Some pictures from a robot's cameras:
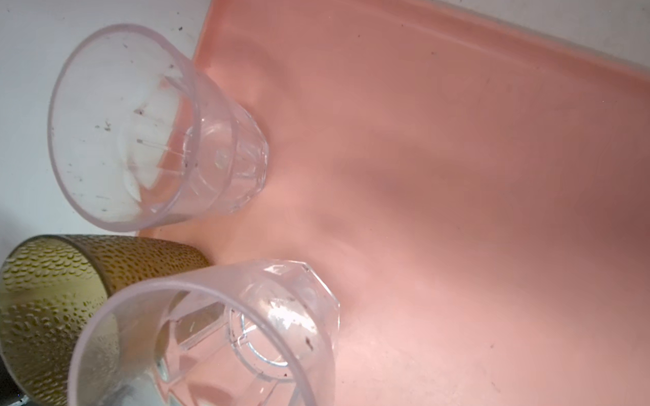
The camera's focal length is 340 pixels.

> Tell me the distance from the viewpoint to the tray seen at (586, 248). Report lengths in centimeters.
18.3 centimeters
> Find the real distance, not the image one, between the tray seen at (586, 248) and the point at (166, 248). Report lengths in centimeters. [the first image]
23.2 centimeters
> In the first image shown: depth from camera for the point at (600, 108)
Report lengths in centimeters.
18.4 centimeters
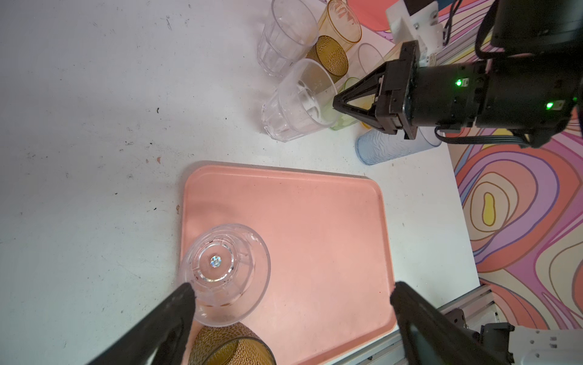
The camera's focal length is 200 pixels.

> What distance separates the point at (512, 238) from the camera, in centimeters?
58.3 centimeters
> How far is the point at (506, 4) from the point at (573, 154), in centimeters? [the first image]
8.4 centimeters
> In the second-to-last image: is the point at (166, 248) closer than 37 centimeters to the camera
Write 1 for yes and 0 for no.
1
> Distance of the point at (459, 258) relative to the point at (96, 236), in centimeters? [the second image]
76.8 centimeters
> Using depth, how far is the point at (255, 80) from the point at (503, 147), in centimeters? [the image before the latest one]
15.5 centimeters
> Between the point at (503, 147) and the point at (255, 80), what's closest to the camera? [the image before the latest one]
the point at (503, 147)
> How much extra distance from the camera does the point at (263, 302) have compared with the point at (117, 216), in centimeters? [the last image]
5.5 centimeters
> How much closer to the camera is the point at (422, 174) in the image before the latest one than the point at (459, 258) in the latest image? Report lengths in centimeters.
36.0 centimeters
